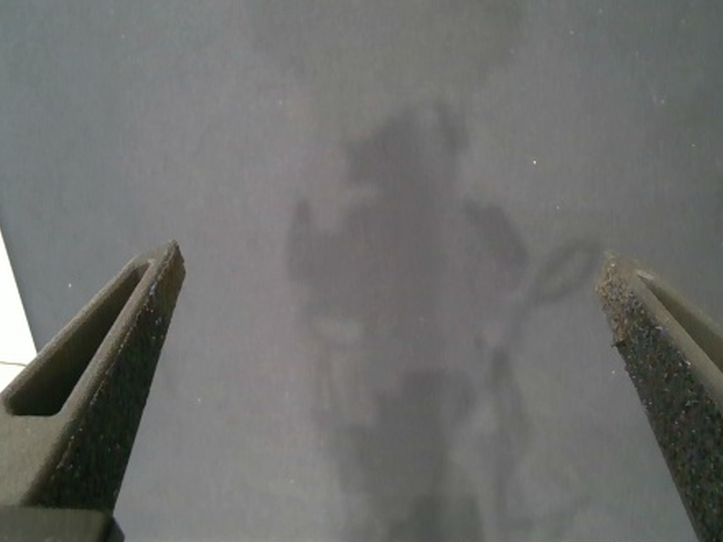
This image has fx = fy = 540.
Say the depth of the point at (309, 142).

29.9 centimetres.

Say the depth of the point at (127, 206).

31.7 centimetres.

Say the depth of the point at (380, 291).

31.9 centimetres.

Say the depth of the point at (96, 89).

30.0 centimetres.

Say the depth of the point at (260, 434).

35.2 centimetres.

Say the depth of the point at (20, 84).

30.2 centimetres.

